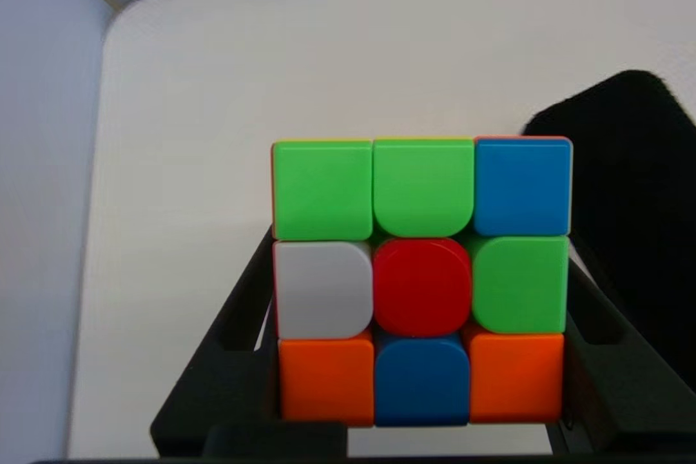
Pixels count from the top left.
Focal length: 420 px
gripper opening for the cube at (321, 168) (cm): 1.9
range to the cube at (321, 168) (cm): 7.8
